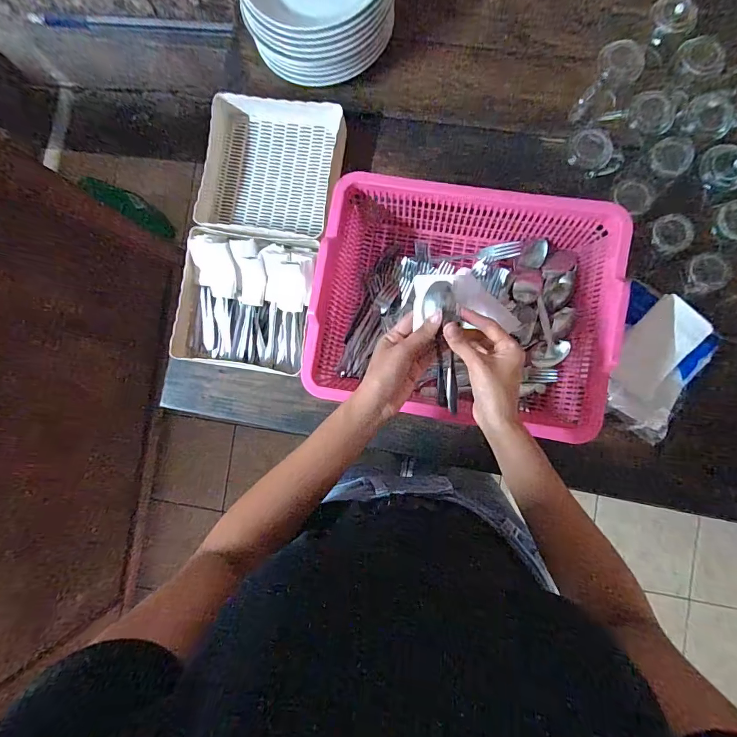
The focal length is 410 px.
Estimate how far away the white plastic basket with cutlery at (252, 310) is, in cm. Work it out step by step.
Opposite edges: (256, 237), (235, 366)
Actual size ≈ 20.6 cm
Apparent size = √((256 - 235)² + (366 - 237)²) = 131 px
Distance = focal length × actual size / apparent size = 410 × 20.6 / 131 = 64.5 cm
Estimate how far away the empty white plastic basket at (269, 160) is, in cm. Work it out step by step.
Opposite edges: (283, 99), (259, 237)
Actual size ≈ 22.8 cm
Apparent size = √((283 - 259)² + (237 - 99)²) = 140 px
Distance = focal length × actual size / apparent size = 410 × 22.8 / 140 = 66.8 cm
